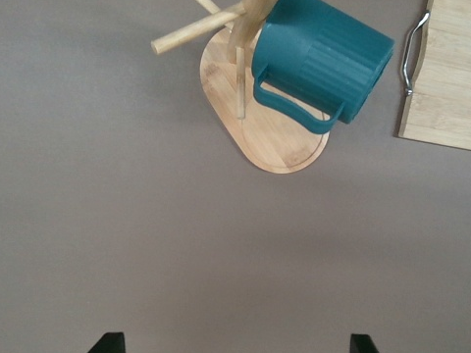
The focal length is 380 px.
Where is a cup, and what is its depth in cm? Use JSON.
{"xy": [315, 54], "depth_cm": 29.8}
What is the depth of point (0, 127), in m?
0.497
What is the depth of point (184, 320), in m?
0.597
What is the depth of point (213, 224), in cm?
57.0
